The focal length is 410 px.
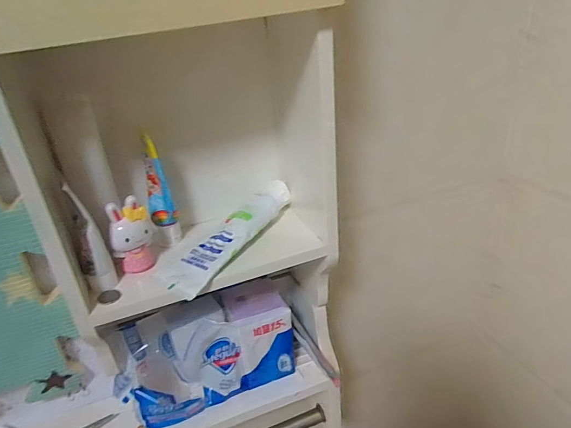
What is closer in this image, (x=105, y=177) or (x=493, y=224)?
(x=105, y=177)

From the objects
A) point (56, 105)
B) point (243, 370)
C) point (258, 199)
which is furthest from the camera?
point (243, 370)

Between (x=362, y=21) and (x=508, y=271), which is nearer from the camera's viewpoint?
(x=362, y=21)

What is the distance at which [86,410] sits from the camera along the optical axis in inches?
18.66

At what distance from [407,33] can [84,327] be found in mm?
439

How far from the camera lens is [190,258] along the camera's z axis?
0.368 m

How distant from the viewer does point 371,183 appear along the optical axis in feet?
1.757

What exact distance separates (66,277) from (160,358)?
0.233 m

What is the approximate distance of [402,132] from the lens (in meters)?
0.526

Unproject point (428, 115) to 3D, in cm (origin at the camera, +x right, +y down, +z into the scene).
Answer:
(18.1, -12.5, 53.0)

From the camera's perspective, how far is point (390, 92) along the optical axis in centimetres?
48.9

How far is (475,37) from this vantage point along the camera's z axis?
0.502 meters

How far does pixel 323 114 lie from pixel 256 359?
27.4 cm

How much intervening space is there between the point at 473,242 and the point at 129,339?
0.516m

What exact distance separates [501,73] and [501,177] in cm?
15.1

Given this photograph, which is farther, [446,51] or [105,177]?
[446,51]

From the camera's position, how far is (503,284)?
26.75 inches

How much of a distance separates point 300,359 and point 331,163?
286 millimetres

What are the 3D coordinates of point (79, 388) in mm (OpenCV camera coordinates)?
(-241, 204, 461)

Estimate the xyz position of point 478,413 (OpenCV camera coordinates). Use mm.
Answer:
(419, 435, 916)

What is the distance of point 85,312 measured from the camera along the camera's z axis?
316mm

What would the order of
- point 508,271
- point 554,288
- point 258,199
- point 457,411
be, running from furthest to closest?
point 457,411
point 508,271
point 554,288
point 258,199

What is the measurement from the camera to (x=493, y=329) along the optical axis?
71.9 centimetres
